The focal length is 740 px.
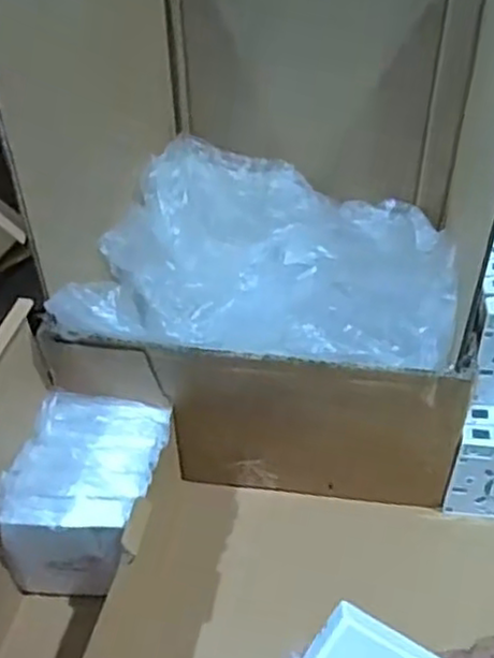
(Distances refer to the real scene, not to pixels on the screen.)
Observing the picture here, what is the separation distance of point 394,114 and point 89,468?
433 mm

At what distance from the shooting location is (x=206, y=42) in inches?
26.67

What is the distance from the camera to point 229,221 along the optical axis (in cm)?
63.9

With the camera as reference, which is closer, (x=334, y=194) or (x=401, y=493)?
(x=401, y=493)

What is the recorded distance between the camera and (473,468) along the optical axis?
0.546m

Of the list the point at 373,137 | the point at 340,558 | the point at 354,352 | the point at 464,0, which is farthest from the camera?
the point at 373,137

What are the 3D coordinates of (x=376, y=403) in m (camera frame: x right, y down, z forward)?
(0.091, 0.052, 0.509)

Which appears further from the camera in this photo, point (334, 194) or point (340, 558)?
point (334, 194)

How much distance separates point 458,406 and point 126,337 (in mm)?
232

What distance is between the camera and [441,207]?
0.745 meters

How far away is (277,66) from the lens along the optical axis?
27.21 inches

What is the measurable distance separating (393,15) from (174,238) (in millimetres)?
271

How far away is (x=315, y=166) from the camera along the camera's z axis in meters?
0.743

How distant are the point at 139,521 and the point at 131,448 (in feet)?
0.211

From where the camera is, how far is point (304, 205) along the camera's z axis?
26.63 inches

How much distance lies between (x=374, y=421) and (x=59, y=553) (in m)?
0.235

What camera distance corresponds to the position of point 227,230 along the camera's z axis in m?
0.632

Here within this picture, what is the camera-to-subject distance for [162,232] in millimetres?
603

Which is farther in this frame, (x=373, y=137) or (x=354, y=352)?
(x=373, y=137)

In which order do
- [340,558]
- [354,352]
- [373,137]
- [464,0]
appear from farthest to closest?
[373,137]
[464,0]
[340,558]
[354,352]

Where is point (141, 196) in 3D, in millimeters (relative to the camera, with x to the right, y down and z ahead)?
(-87, -109, 627)

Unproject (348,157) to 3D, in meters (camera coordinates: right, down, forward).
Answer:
(0.100, -0.168, 0.734)

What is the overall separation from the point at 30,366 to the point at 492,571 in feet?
1.231
